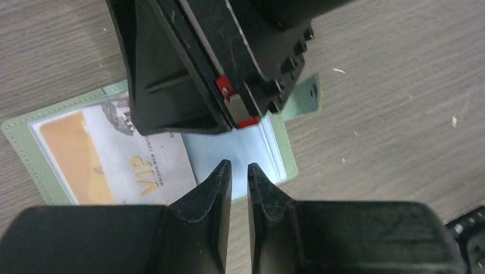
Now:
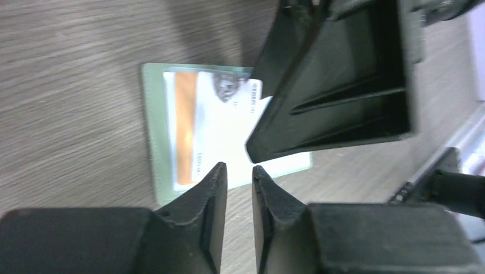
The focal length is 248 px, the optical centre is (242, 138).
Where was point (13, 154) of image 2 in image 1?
out of view
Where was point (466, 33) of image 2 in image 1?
out of view
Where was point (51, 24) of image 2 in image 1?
out of view
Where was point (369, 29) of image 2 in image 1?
moved
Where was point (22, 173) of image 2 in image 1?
out of view
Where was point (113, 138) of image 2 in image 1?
out of view
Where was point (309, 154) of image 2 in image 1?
[284, 158]
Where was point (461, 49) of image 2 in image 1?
out of view
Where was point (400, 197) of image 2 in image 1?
[459, 227]
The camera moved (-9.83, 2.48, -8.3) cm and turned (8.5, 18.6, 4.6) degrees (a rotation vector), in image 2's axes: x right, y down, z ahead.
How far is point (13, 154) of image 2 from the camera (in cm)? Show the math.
In image 1: out of view, so can't triangulate
Depth by eye ≈ 14.2 cm
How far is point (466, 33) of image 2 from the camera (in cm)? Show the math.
In image 1: out of view, so can't triangulate
Depth by eye ≈ 48.6 cm
